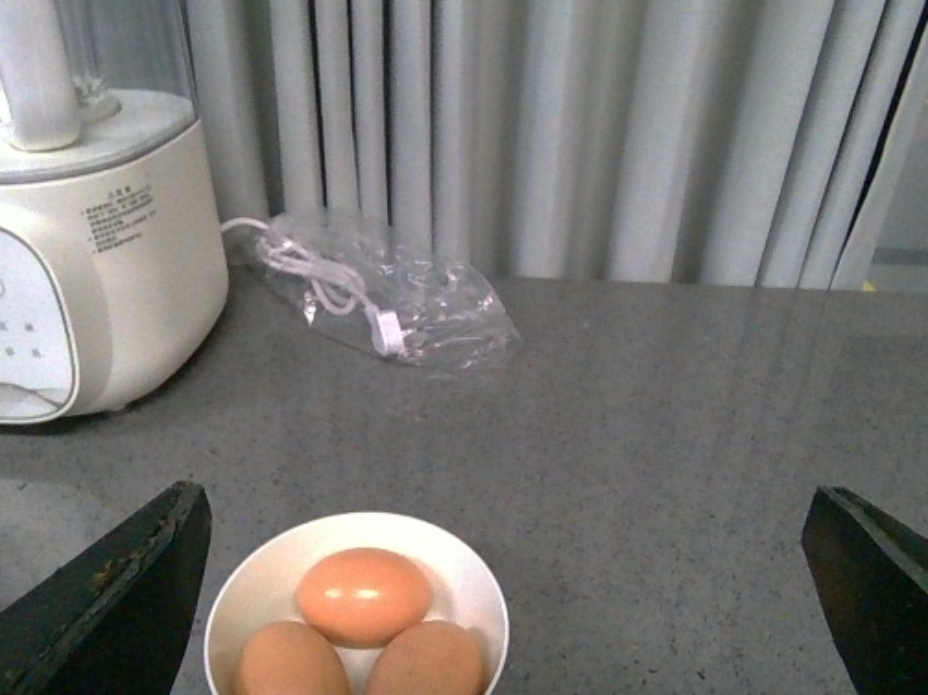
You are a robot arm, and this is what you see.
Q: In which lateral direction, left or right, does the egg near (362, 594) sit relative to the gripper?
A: left
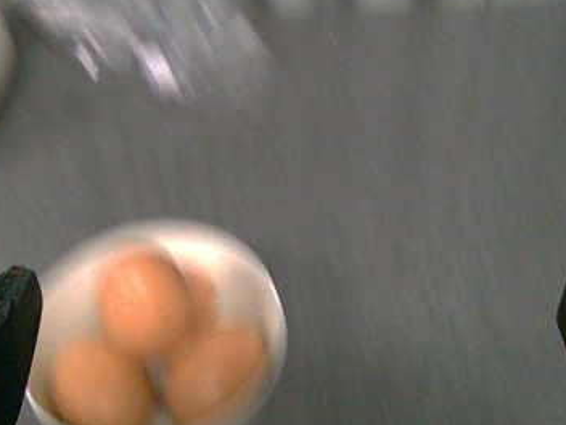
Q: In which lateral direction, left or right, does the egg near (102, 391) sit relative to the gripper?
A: left
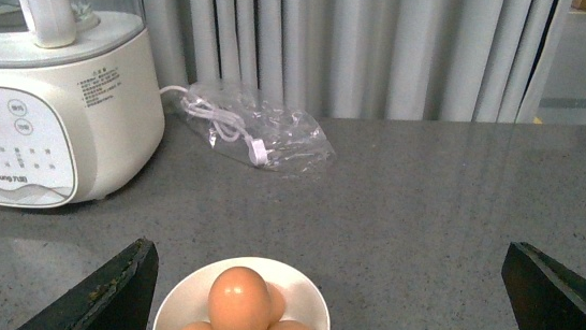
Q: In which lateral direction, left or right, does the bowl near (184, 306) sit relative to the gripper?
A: left
